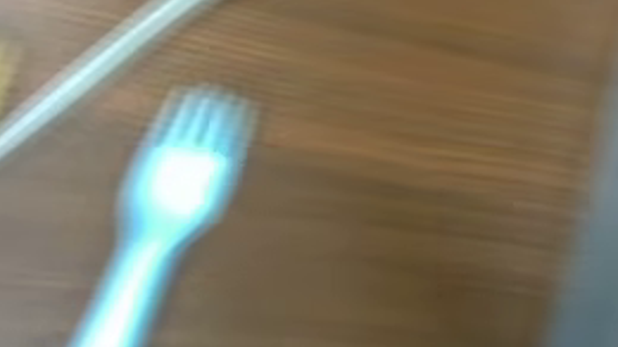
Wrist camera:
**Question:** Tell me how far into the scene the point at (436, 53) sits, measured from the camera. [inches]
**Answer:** 10.8 inches.

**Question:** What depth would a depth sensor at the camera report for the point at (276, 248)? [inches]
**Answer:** 11.2 inches.

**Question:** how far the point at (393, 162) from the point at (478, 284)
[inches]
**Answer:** 2.2 inches.

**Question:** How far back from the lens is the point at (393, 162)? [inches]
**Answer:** 11.0 inches.

